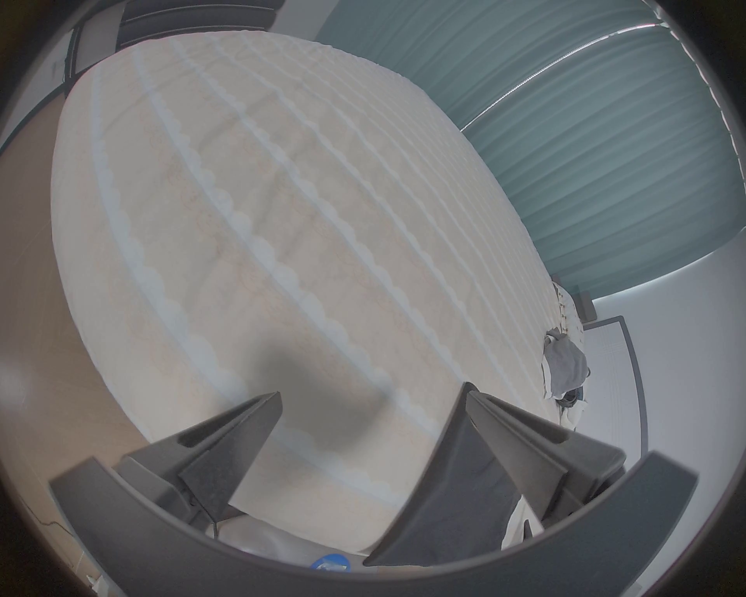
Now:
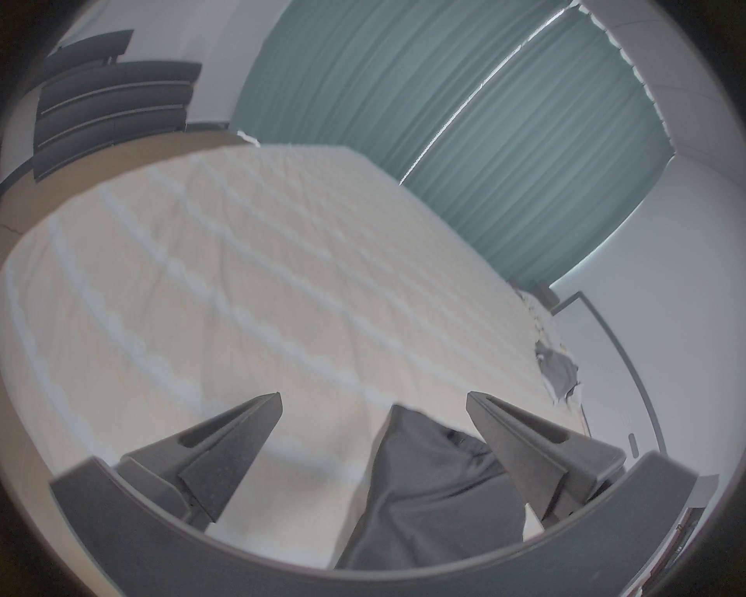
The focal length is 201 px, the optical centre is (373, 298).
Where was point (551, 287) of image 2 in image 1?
[594, 302]
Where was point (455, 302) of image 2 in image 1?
[439, 184]
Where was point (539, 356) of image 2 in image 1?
[549, 337]
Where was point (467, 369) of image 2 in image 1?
[408, 215]
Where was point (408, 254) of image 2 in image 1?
[400, 130]
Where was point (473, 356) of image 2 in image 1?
[429, 221]
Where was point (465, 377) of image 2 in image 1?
[395, 213]
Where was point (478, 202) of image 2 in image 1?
[538, 175]
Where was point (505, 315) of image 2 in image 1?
[521, 270]
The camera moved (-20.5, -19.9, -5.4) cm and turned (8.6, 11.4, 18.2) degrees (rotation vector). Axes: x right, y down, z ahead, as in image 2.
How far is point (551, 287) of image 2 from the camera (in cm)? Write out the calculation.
Match in image 1: (594, 302)
Lens distortion: too large to triangulate
Depth ≈ 155.6 cm
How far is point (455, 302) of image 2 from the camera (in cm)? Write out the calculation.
Match in image 1: (439, 184)
Lens distortion: too large to triangulate
Depth ≈ 45.6 cm
